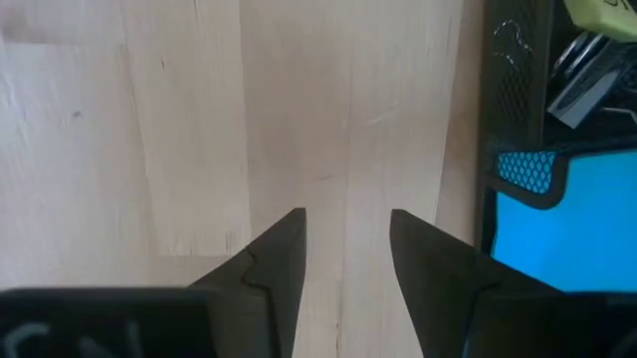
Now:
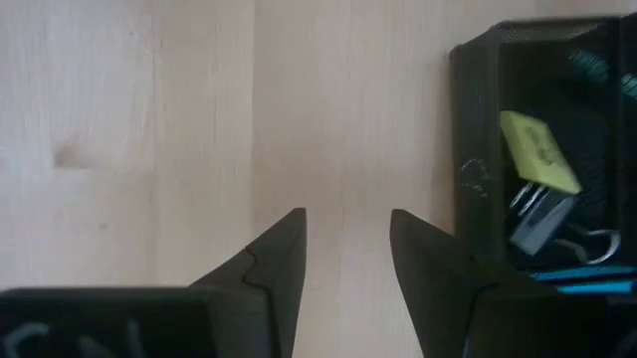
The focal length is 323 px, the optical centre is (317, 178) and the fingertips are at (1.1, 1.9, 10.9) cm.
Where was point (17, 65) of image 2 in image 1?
out of view
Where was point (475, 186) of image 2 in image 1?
[508, 56]
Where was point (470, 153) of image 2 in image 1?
[504, 14]
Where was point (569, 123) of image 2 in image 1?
out of view
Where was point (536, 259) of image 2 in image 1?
[578, 130]
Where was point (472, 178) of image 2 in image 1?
[505, 47]
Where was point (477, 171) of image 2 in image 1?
[511, 39]
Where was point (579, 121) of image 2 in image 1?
out of view
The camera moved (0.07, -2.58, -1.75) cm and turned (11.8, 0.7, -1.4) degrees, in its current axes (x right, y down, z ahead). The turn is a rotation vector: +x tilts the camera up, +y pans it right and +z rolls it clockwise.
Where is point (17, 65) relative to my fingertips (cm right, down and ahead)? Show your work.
Match in image 1: out of view, so can't triangulate
Estimated depth ≈ 14.6 cm
Right of the camera ≈ -13.7 cm
Down from the camera ≈ -5.2 cm
From the fingertips = (right, down, depth) − fingertips = (-13.7, -5.2, 14.6) − (1.1, 1.9, 10.9) = (-14.8, -7.1, 3.7) cm
If I closed now, would that point be between the fingertips? no
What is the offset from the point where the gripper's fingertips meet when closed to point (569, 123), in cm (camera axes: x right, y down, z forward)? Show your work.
Match in image 1: out of view, so can't triangulate
Estimated depth ≈ 14.4 cm
Right of the camera ≈ 11.4 cm
Down from the camera ≈ -2.5 cm
From the fingertips = (right, down, depth) − fingertips = (11.4, -2.5, 14.4) − (1.1, 1.9, 10.9) = (10.3, -4.4, 3.5) cm
If I closed now, would that point be between the fingertips? no
